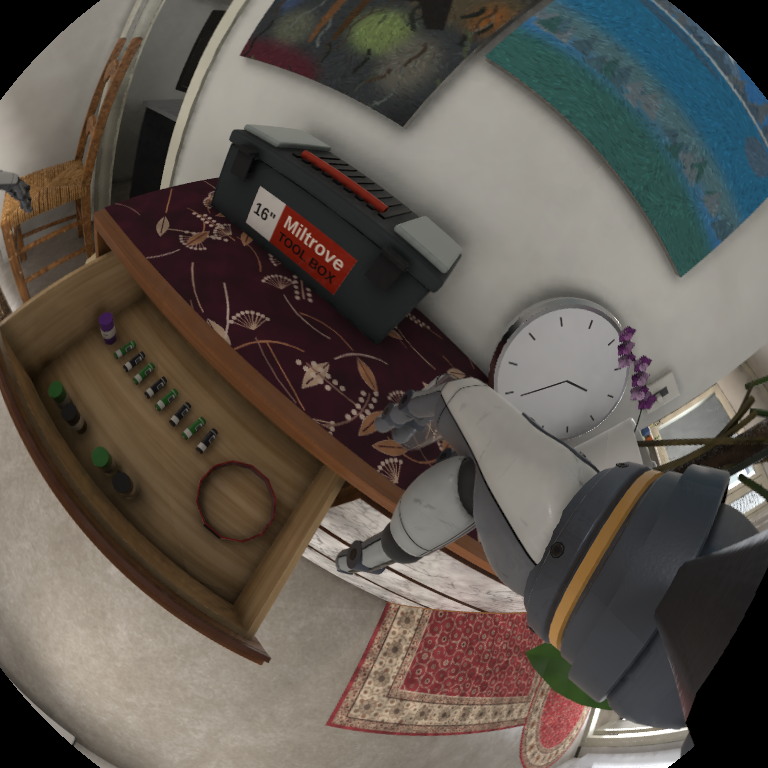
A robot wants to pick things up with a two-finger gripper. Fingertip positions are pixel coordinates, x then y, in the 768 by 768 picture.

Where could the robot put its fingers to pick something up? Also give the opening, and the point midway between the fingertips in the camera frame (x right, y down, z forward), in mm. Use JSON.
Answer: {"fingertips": [[165, 423], [195, 408]], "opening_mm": 62, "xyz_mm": [-345, 54, 402]}

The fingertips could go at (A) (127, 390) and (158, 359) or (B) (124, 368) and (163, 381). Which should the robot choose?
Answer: A

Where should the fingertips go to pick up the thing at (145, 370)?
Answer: [[133, 387], [155, 363]]

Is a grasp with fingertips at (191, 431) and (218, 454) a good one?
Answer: No

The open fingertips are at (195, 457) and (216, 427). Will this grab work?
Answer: Yes

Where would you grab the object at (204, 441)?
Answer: [[194, 455], [219, 429]]

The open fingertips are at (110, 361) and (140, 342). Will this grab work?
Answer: Yes

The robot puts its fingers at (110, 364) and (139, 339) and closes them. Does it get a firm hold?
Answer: Yes

